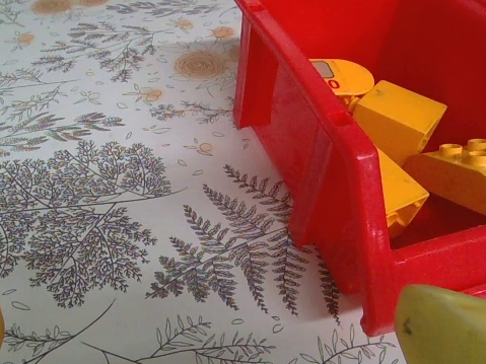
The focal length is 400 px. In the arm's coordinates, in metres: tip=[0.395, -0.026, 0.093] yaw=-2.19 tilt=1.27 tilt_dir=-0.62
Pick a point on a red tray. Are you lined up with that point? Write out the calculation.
Red tray: at (400, 22)
Where the gripper would land if lowered straight down: below the image
Offset right in the image: about 0.130 m
Offset up in the image: about 0.193 m
Image right, in the arm's axes = (cos(yaw), sin(yaw)) = (cos(-2.19), sin(-2.19)) = (-0.580, -0.814)
Image up, in the arm's axes = (-sin(yaw), cos(yaw)) = (0.814, -0.580)
Move = offset right * image right + offset up * image up = 0.130 * (-0.580, -0.814) + 0.193 * (0.814, -0.580) = (0.082, -0.218) m
Target = tip + move = (0.395, -0.026) + (0.082, -0.218) = (0.477, -0.244) m
Distance to move = sqrt(0.082^2 + (-0.218)^2) = 0.233 m
Lined up (within 0.02 m)? 0.233 >= 0.02, so no
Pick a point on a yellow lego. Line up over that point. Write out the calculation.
Yellow lego: at (400, 119)
Where the gripper would land if lowered straight down: below the image
Offset right in the image: about 0.109 m
Offset up in the image: about 0.122 m
Image right, in the arm's axes = (cos(yaw), sin(yaw)) = (cos(-2.19), sin(-2.19)) = (-0.580, -0.814)
Image up, in the arm's axes = (-sin(yaw), cos(yaw)) = (0.814, -0.580)
Move = offset right * image right + offset up * image up = 0.109 * (-0.580, -0.814) + 0.122 * (0.814, -0.580) = (0.036, -0.159) m
Target = tip + move = (0.395, -0.026) + (0.036, -0.159) = (0.431, -0.185) m
Distance to move = sqrt(0.036^2 + (-0.159)^2) = 0.163 m
Lined up before the move (within 0.02 m)? 0.163 >= 0.02, so no
